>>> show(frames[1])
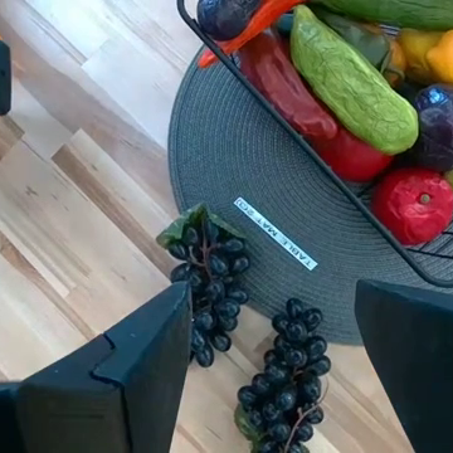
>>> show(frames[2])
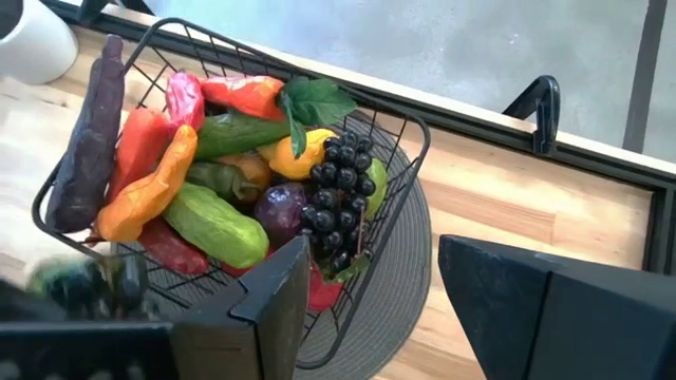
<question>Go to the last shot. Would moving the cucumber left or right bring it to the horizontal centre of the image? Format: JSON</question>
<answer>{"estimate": "right"}</answer>
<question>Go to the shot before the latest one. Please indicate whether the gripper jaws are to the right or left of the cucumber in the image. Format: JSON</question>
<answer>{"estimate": "left"}</answer>
